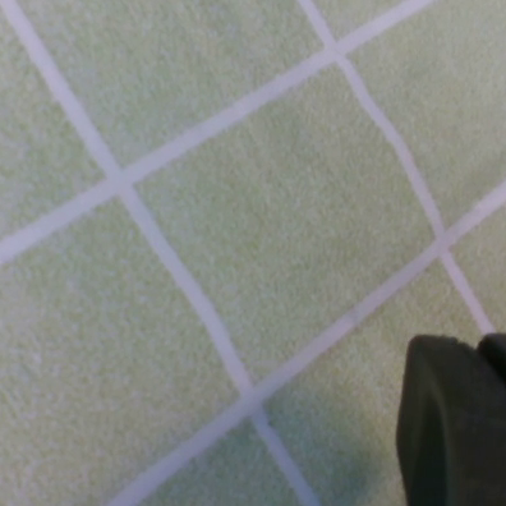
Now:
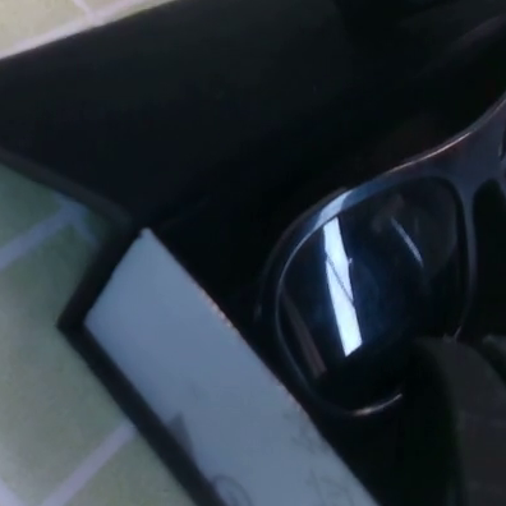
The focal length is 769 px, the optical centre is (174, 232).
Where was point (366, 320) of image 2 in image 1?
out of view
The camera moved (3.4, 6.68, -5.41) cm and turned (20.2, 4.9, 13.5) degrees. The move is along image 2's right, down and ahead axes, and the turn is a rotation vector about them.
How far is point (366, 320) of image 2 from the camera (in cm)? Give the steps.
In image 1: out of view, so can't triangulate
Depth by eye: about 13.3 cm
